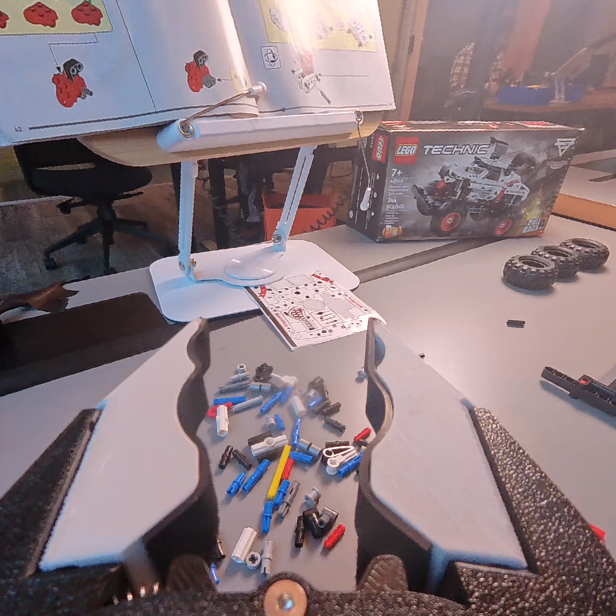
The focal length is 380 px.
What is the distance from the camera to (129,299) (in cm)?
40.9

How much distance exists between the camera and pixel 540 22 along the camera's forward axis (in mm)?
2639

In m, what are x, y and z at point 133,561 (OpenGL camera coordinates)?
(-0.029, -0.041, -0.055)

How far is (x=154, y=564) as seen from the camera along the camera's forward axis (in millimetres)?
57

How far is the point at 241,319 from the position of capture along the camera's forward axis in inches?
15.21

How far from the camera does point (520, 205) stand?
58.7 cm

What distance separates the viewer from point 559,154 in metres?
0.561

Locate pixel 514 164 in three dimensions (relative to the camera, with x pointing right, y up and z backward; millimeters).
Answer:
(274, 182, -558)

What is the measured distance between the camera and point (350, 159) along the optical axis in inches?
84.98

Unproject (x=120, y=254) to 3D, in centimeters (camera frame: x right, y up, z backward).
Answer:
(-110.0, 27.9, -223.2)

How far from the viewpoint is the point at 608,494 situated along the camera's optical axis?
22.3 centimetres

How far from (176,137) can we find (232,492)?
0.829ft

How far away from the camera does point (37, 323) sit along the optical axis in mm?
361

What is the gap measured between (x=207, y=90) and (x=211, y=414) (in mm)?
242
